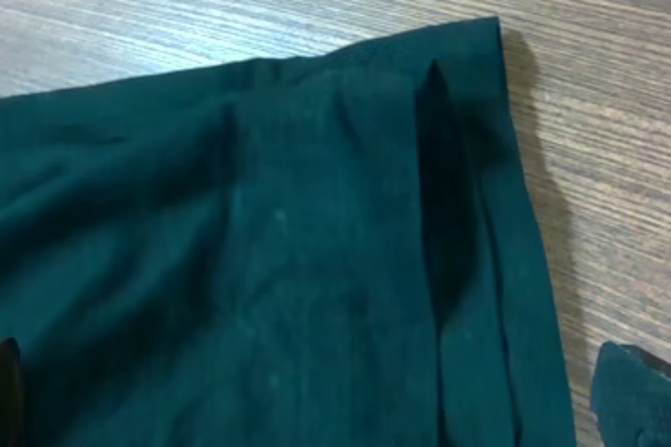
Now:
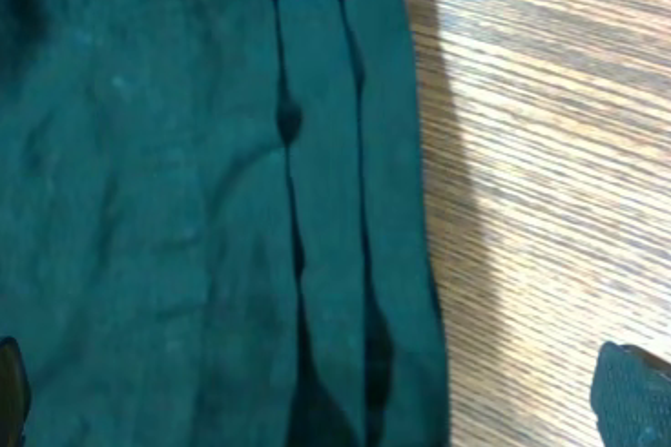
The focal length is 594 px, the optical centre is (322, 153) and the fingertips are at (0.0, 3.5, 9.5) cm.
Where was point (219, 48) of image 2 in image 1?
[380, 371]
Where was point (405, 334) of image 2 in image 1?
out of view
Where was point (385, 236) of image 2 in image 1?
out of view
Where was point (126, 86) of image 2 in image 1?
[282, 388]
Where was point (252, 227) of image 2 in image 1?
out of view
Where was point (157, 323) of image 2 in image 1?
out of view
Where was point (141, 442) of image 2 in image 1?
out of view
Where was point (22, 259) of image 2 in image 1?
out of view
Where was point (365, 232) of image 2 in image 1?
out of view
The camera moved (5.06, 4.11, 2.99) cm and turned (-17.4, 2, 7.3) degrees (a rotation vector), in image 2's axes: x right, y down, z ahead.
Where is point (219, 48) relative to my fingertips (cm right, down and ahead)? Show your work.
Same point in image 1: (380, 371)
Lens distortion: small
Without the rotation = (380, 371) rotated by (17.4, -2, -7.3) degrees = (371, 175)
Disparity in x = 371 - 219 = 152 px
Pixels from centre = 371 - 322 = 49 px
Depth = (focal length * move right - pixels from centre * move ahead) / disparity = (594 * 5.06 - 49 * 2.99) / 152 = (3005.64 - 146.51) / 152 = 2859.13 / 152 = 18.8 cm
Right of the camera = (x - centre x) * depth / focal length = (219 - 322) * 18.8 / 594 = -3.3 cm
Down from the camera = (y - centre y) * depth / focal length = (48 - 153) * 18.8 / 594 = -3.3 cm
From the fingertips = (right, down, depth) - fingertips = (-3.3, -3.3, 18.8) - (0.0, 3.5, 9.5) = (-3.3, -6.8, 9.3) cm
Would the fingertips close on that exact spot? no
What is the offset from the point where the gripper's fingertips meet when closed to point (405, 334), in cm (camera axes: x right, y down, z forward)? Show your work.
Same point in image 1: out of view, so can't triangulate
Depth ~ 15.9 cm
Right of the camera = (x - centre x) * depth / focal length = (405 - 322) * 15.9 / 594 = 2.2 cm
Down from the camera = (y - centre y) * depth / focal length = (334 - 153) * 15.9 / 594 = 4.8 cm
From the fingertips = (right, down, depth) - fingertips = (2.2, 4.8, 15.9) - (0.0, 3.5, 9.5) = (2.2, 1.3, 6.4) cm
Would the fingertips close on that exact spot? no
